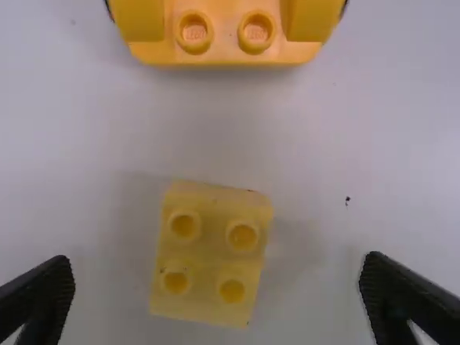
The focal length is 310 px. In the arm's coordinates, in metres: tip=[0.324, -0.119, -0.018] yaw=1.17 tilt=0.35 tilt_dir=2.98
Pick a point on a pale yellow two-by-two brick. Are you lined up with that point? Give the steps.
Pale yellow two-by-two brick: pixel (209, 261)
Going straight down, the gripper lands at: (217, 270)
Gap right in the image: about -0.001 m
Gap up in the image: about 0.005 m
Image right, in the arm's axes = (cos(yaw), sin(yaw)) = (cos(1.17), sin(1.17)) = (0.390, 0.921)
Image up, in the arm's axes = (-sin(yaw), cos(yaw)) = (-0.921, 0.390)
Move = gap right * image right + gap up * image up = -0.001 * (0.390, 0.921) + 0.005 * (-0.921, 0.390) = (-0.005, 0.001) m
New position = tip + move = (0.324, -0.119) + (-0.005, 0.001) = (0.319, -0.118) m
Length of the move = sqrt((-0.005)^2 + 0.001^2) = 0.005 m
Lined up (within 0.02 m)? 0.005 < 0.02, so yes
